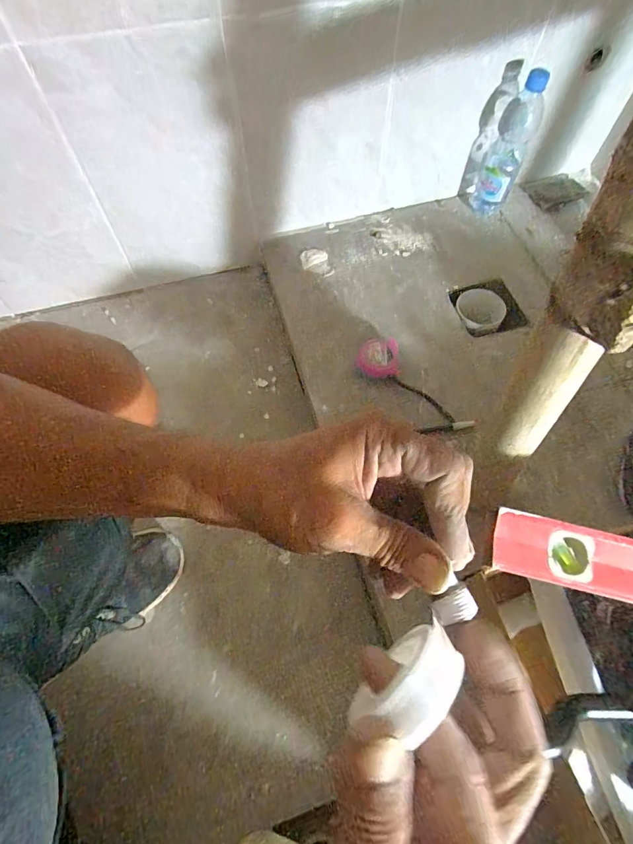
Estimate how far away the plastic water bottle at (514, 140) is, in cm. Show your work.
Endpoints: (544, 68), (482, 213)
True size ~ 30.0 cm
Size in pixels = sqrt((544 - 482)**2 + (213 - 68)**2) = 158 px
Focal length ~ 410 px
Distance from the camera = focal length * true size / size in pixels = 410 * 30.0 / 158 = 77.8 cm
